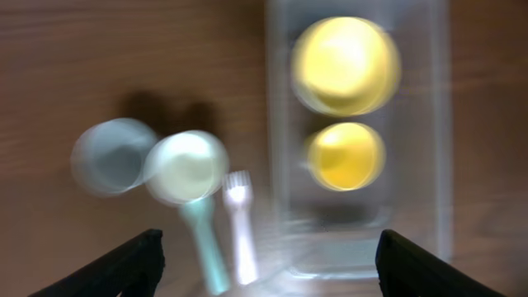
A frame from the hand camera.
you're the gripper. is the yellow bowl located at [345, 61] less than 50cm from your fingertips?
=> Yes.
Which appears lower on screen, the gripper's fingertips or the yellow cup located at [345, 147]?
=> The gripper's fingertips.
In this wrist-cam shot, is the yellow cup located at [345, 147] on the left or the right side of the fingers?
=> Right.
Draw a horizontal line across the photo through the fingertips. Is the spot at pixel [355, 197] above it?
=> Yes.
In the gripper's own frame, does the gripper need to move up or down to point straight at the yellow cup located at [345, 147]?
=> Down.
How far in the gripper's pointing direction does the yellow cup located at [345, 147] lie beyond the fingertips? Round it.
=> About 23cm.
